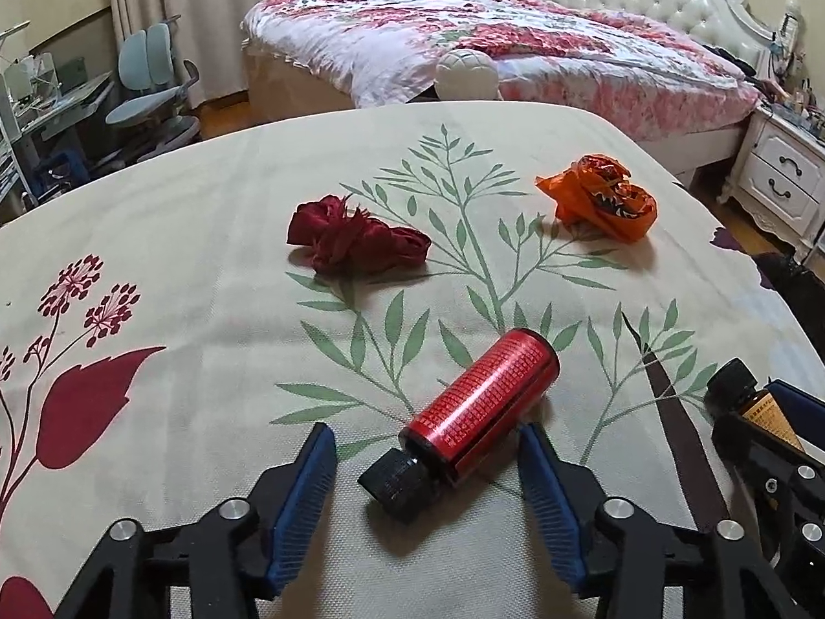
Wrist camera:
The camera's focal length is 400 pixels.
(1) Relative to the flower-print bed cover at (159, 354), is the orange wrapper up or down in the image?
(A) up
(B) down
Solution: A
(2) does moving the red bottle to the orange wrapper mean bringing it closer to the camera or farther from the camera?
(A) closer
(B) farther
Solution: B
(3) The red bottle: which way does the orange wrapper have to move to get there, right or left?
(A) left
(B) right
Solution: A
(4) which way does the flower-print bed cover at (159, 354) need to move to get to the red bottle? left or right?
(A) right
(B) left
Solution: A
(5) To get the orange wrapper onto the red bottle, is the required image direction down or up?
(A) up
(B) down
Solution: B
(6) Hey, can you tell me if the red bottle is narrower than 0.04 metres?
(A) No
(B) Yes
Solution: B
